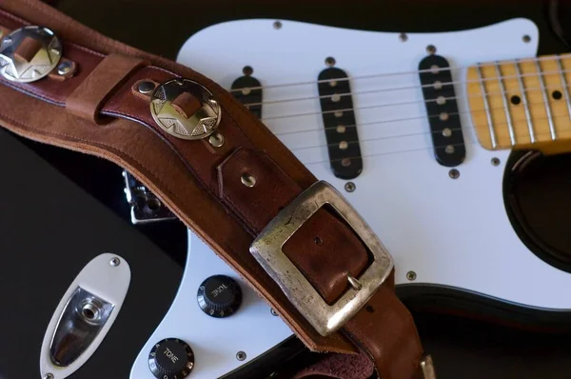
Please determine how far apart the black control knob near (219, 296) and the silver strap buckle near (298, 280) are. Give it in millimetres. Answer in JSON. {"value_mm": 57}
nearer the camera? the silver strap buckle near (298, 280) or the fret wire near (505, 106)
Answer in JSON. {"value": "silver strap buckle"}
How far away from the viewer does the silver concho near (192, 115) sit, in millimetres? Answer in JSON. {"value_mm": 542}
From the camera, how far is the black control knob near (219, 296), in millimetres? Answer in JSON. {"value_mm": 554}
